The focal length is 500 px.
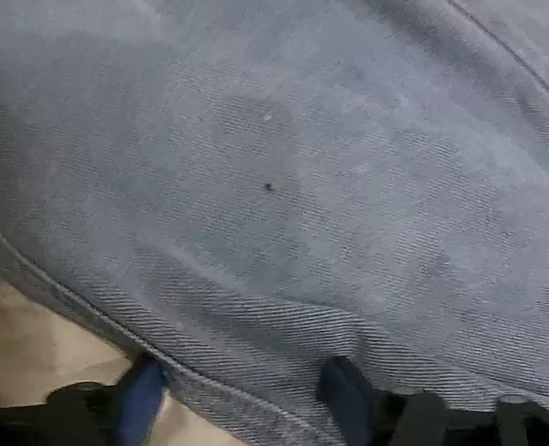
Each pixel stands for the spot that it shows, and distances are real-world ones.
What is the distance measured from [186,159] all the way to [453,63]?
0.13 metres

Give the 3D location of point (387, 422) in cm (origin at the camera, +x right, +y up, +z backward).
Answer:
(2.3, -3.9, -9.2)

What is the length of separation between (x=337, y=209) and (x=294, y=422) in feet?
0.24

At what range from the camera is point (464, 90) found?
213 millimetres

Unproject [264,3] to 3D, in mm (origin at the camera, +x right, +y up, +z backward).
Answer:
(-4, 97, -210)

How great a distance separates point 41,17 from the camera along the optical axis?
0.19 meters

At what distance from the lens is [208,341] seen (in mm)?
153

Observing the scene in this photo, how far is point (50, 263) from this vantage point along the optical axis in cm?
15.7

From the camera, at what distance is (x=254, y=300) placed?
15.6 centimetres

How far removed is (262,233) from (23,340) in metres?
0.09

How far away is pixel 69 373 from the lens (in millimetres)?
151

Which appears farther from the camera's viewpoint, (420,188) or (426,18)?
(426,18)

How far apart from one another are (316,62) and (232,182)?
0.07m

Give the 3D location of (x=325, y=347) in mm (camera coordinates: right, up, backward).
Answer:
(16, -39, -154)

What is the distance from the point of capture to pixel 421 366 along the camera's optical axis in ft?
0.51

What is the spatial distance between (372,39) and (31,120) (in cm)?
14.6

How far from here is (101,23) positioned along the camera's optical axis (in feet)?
0.63

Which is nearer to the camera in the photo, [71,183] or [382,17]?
[71,183]

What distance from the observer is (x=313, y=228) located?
0.552 feet

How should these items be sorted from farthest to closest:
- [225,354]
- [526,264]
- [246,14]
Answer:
[246,14]
[526,264]
[225,354]

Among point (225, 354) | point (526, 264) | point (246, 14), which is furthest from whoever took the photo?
point (246, 14)

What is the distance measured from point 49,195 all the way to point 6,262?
1.12 inches

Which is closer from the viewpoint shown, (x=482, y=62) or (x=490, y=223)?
(x=490, y=223)
